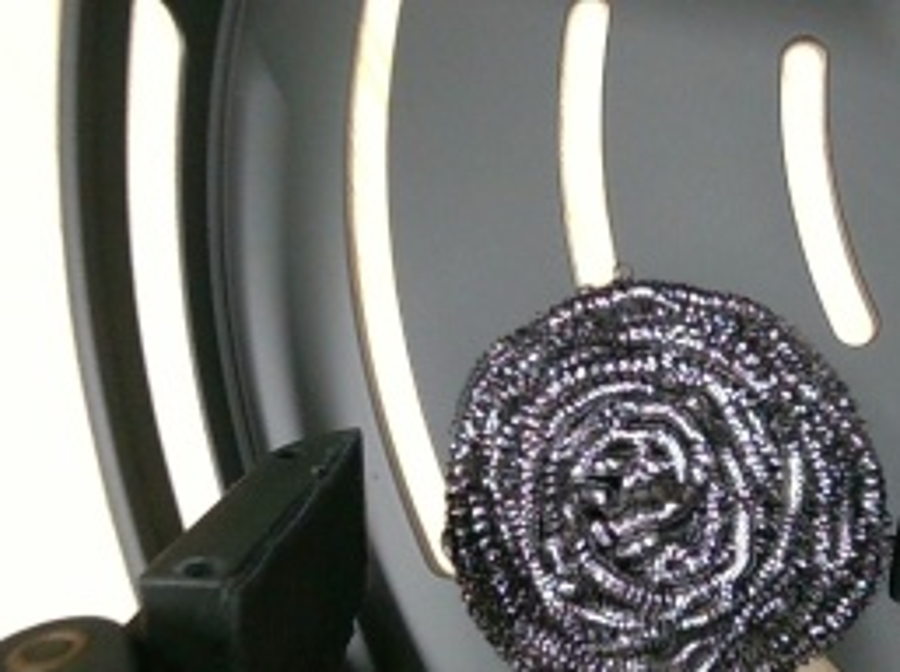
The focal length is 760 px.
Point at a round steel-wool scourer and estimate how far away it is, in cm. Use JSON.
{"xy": [667, 540], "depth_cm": 9.2}
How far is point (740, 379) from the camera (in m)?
0.095
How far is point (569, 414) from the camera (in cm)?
9.6
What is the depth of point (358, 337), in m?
0.139
